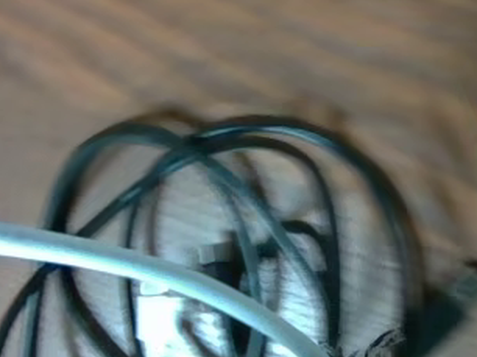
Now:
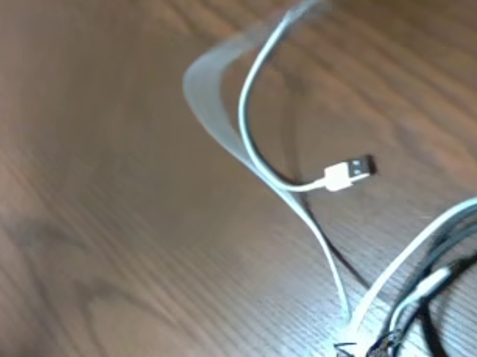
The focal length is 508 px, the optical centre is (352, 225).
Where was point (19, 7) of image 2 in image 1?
out of view
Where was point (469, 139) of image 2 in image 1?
[73, 40]
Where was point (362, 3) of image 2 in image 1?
out of view
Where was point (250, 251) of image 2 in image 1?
out of view
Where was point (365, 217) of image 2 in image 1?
out of view
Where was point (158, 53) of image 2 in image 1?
out of view
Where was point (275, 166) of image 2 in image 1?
out of view
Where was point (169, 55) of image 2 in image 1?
out of view
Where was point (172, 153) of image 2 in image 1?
out of view
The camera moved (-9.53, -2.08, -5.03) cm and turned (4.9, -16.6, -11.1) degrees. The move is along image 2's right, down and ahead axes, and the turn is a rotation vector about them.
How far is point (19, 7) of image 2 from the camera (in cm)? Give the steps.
Match in image 1: out of view, so can't triangulate
Depth by eye ≈ 43.2 cm
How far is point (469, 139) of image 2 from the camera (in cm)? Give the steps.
Match in image 1: (73, 40)
Lens distortion: small
With the camera's turn undone = (73, 40) rotated by (-4.9, 16.6, 11.1) degrees = (277, 72)
Disparity in x = 277 - 469 = -192 px
Pixels from centre = 277 - 352 = -75 px
Depth = (focal length · move right - pixels from centre · move ahead) / disparity = (508 · (-9.53) - (-75) · (-5.03)) / (-192) = (-4841.24 - 377.25) / (-192) = -5218.49 / (-192) = 27.2 cm
